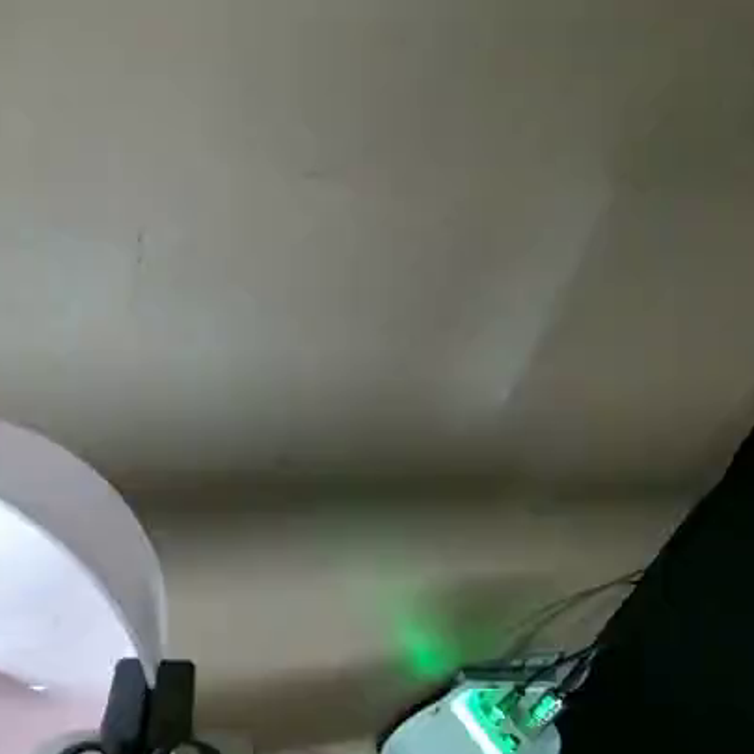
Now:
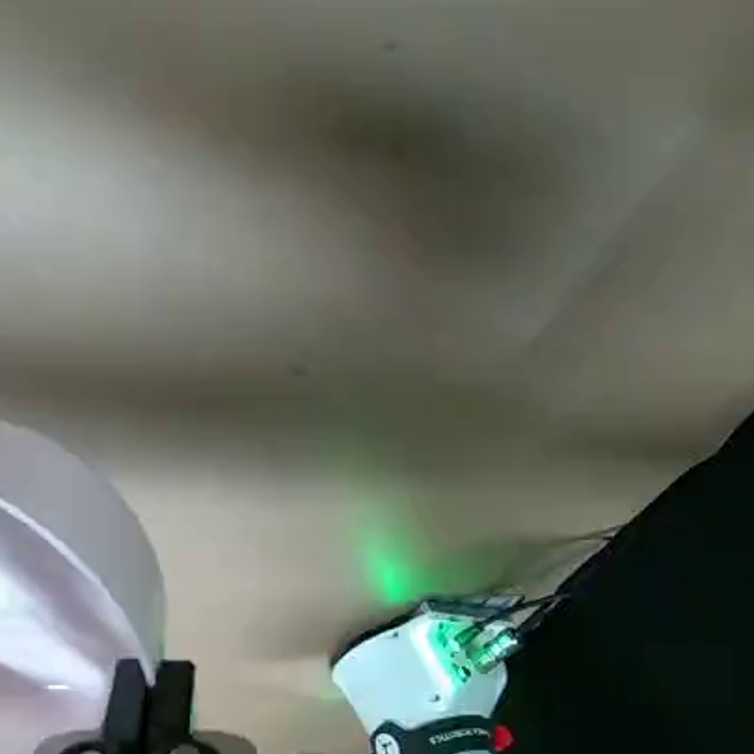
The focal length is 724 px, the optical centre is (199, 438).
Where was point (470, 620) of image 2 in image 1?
[510, 685]
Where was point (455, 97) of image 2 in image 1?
[385, 197]
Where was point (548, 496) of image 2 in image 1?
[561, 547]
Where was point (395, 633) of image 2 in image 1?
[436, 708]
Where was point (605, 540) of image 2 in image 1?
[633, 584]
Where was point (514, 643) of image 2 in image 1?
[559, 703]
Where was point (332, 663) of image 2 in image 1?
[378, 745]
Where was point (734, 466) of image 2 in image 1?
[741, 494]
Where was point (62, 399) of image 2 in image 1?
hidden
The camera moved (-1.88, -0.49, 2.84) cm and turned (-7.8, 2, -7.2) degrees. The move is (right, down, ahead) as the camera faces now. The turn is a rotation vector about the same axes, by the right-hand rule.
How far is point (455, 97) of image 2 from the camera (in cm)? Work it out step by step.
Match in image 1: (385, 197)
Lens distortion: small
With the camera's turn undone = (385, 197) rotated by (7.8, -2, 7.2) degrees = (404, 110)
Disparity in x = 404 - 455 = -51 px
Pixels from centre = 404 - 199 = 205 px
Depth = (focal length · move right - pixels from centre · move ahead) / disparity = (724 · (-1.88) - 205 · 2.84) / (-51) = (-1361.12 - 582.2) / (-51) = -1943.32 / (-51) = 38.1 cm
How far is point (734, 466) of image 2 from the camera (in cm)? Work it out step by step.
Match in image 1: (741, 494)
Lens distortion: small
With the camera's turn undone = (741, 494) rotated by (7.8, -2, 7.2) degrees = (694, 459)
Disparity in x = 694 - 734 = -40 px
Pixels from centre = 694 - 199 = 495 px
Depth = (focal length · move right - pixels from centre · move ahead) / disparity = (724 · (-1.88) - 495 · 2.84) / (-40) = (-1361.12 - 1405.8) / (-40) = -2766.92 / (-40) = 69.2 cm
